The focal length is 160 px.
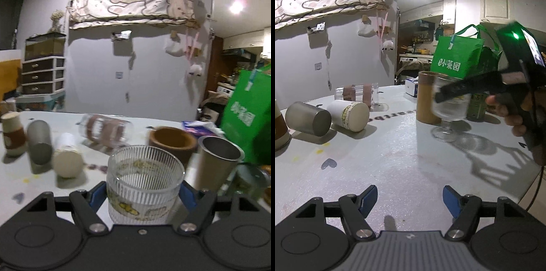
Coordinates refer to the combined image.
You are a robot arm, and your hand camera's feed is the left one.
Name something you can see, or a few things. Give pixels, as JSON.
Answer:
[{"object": "glass", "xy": [145, 183]}]

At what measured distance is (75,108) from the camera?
1278 millimetres

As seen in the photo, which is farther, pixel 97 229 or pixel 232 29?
pixel 232 29

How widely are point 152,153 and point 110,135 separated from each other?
0.779 feet

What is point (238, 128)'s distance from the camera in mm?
389

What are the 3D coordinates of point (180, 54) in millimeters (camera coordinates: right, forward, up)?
(333, 1035, 627)

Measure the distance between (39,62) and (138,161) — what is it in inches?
47.85

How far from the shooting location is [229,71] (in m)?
2.80

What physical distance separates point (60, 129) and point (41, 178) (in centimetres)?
25.8

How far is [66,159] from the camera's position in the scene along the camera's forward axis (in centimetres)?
27.0

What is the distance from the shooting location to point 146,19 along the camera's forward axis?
910 mm

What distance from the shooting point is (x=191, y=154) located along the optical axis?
200 millimetres

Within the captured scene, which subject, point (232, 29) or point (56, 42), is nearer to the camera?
point (56, 42)

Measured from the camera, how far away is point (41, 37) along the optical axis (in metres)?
0.87

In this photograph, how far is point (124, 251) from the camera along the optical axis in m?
0.04

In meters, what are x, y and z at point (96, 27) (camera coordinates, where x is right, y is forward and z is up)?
(-0.323, 0.979, 0.859)

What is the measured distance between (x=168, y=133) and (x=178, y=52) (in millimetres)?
1047
